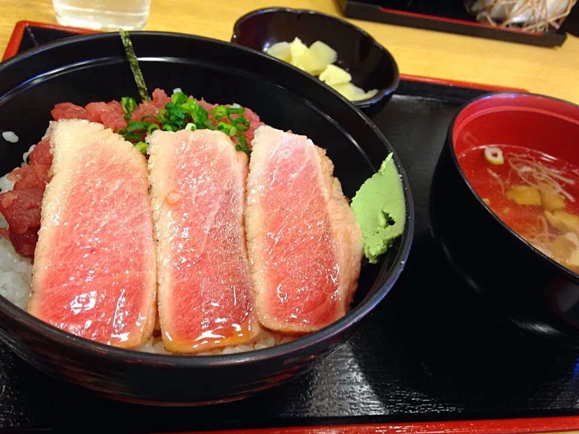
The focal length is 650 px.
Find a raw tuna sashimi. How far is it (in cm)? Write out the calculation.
Location: (95, 239)
Opposite edges: (88, 122), (102, 342)
Span in pixels = √((102 − 88)² + (342 − 122)²) = 220 px
Physical span ≈ 7.4 cm
Depth = focal length × physical span ÷ span in pixels = 650 × 7.4 ÷ 220 = 21.9 cm
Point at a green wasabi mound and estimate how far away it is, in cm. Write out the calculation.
Location: (380, 210)
Opposite edges: (373, 262), (390, 154)
Span in pixels = √((390 − 373)² + (262 − 154)²) = 109 px
Physical span ≈ 4.0 cm
Depth = focal length × physical span ÷ span in pixels = 650 × 4.0 ÷ 109 = 23.9 cm
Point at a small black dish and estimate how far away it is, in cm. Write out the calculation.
Location: (331, 34)
Opposite edges: (248, 13), (398, 79)
Span in pixels = √((398 − 248)² + (79 − 13)²) = 164 px
Physical span ≈ 9.1 cm
Depth = focal length × physical span ÷ span in pixels = 650 × 9.1 ÷ 164 = 36.1 cm
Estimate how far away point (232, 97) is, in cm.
28.5
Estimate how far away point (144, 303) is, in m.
0.21
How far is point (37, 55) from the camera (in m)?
0.24
